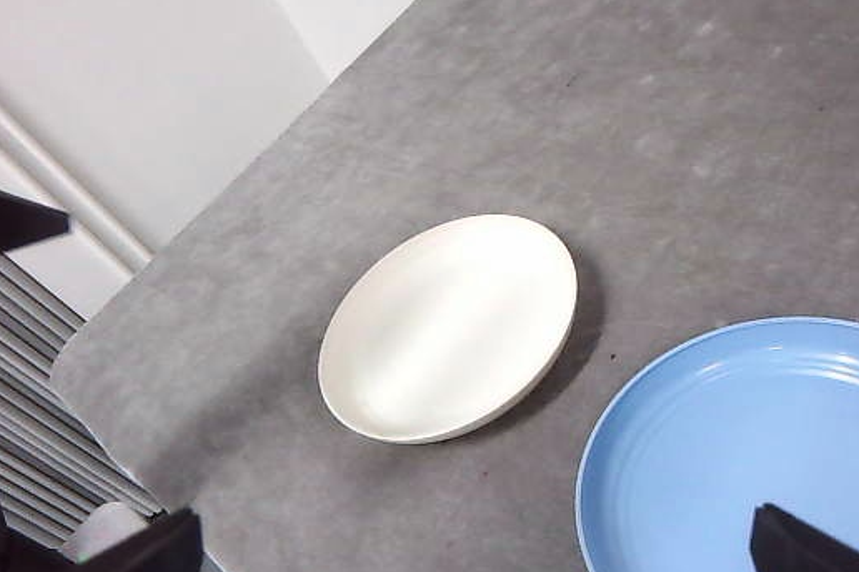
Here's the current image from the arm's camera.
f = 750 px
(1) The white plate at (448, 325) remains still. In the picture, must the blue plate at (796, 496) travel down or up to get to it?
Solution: up
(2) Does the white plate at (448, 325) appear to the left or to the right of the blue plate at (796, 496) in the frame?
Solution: left
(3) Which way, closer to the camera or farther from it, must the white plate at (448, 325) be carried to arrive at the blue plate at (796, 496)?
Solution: closer
